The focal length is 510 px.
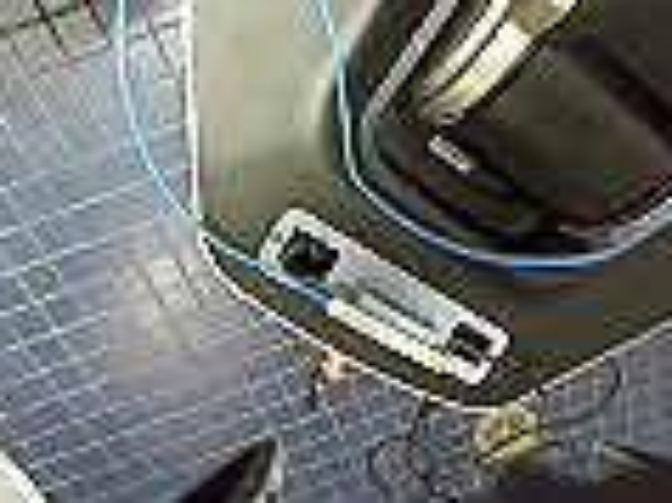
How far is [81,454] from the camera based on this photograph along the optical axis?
80.6 centimetres

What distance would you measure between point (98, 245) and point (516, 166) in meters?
0.57

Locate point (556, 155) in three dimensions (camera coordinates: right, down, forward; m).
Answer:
(0.133, -0.058, 0.304)

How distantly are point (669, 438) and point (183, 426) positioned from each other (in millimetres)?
936

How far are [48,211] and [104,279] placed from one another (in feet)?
0.37

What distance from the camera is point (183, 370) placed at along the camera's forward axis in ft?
2.54

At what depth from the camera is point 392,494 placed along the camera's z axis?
930mm

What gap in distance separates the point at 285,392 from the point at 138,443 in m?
0.25

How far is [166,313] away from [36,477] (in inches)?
14.61

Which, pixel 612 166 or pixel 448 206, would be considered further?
pixel 448 206

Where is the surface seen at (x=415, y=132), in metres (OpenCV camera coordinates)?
(0.062, -0.093, 0.399)

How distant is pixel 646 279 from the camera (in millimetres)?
437

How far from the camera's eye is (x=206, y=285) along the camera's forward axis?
0.73 metres

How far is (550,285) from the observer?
420 mm

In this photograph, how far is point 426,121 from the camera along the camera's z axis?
30.9cm

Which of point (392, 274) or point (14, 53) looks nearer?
point (392, 274)

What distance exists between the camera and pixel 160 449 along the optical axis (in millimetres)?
823

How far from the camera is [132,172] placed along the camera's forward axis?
65.5cm

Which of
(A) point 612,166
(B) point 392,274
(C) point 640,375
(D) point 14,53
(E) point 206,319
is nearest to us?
(A) point 612,166

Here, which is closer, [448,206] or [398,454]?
[448,206]

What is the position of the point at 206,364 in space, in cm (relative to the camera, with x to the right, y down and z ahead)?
(-19.9, 17.4, 77.6)

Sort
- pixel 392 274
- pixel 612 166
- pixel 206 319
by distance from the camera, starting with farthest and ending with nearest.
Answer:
1. pixel 206 319
2. pixel 392 274
3. pixel 612 166

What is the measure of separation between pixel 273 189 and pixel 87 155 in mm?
397
